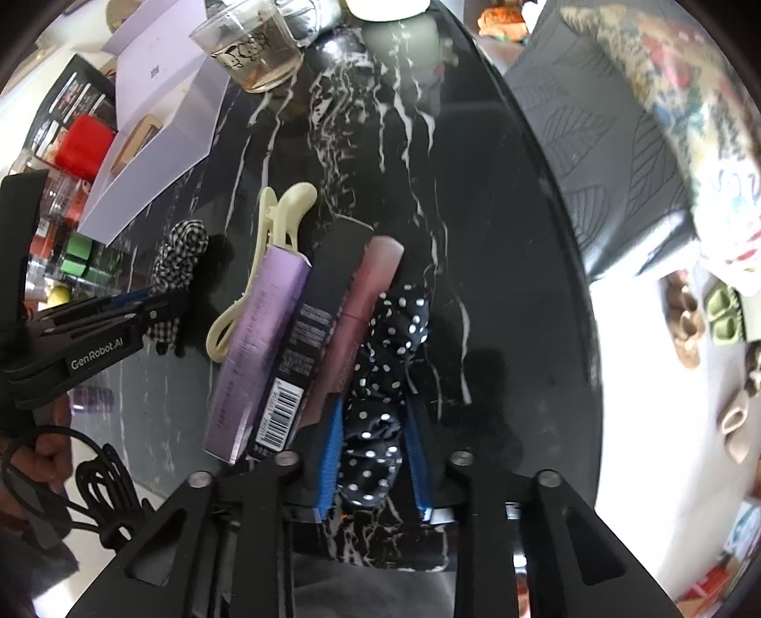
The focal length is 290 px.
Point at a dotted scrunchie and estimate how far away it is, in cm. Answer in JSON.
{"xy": [371, 458], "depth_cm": 10.8}
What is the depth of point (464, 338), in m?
0.128
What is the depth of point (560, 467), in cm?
10.5
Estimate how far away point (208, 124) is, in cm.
21.8
